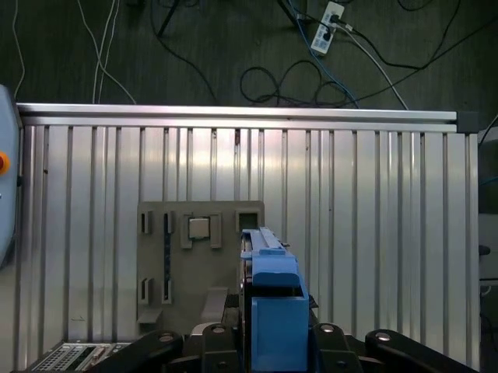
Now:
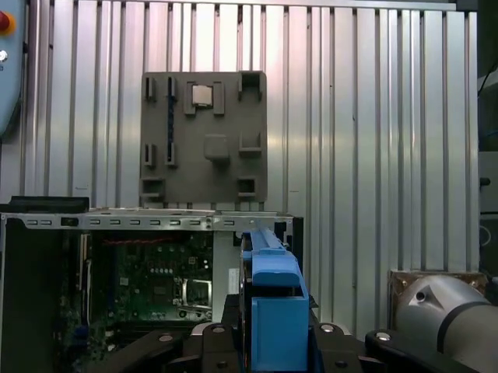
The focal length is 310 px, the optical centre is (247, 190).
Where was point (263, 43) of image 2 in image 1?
[261, 168]
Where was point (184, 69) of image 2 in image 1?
[180, 199]
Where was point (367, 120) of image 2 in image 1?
[367, 247]
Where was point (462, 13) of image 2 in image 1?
[463, 135]
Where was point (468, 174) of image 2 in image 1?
[469, 299]
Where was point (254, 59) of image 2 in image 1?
[251, 187]
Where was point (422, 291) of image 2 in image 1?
out of view
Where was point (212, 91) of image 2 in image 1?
[208, 223]
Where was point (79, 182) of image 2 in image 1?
[75, 314]
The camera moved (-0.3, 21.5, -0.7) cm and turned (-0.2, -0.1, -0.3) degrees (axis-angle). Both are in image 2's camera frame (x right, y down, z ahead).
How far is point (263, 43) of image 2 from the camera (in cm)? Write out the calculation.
Match in image 1: (261, 168)
Lens distortion: small
Without the rotation = (261, 168) rotated by (0.2, 0.1, 0.3) degrees = (262, 167)
Shift in y = 167 - 43 = 124 px
Pixels from centre = 167 - 190 = -23 px
Depth = (focal length * move down - pixels from centre * move ahead) / shift = (310 * 21.5 - (-23) * (-0.7)) / 124 = (6665 - 16.1) / 124 = 6648.9 / 124 = 53.6 cm
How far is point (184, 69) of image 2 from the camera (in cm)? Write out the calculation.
Match in image 1: (180, 199)
Lens distortion: small
Without the rotation = (180, 199) rotated by (0.2, 0.1, 0.3) degrees = (181, 198)
Shift in y = 198 - 69 = 129 px
Pixels from centre = 198 - 190 = 8 px
Depth = (focal length * move down - pixels from centre * move ahead) / shift = (310 * 21.5 - 8 * (-0.7)) / 129 = (6665 - (-5.6)) / 129 = 6670.6 / 129 = 51.7 cm
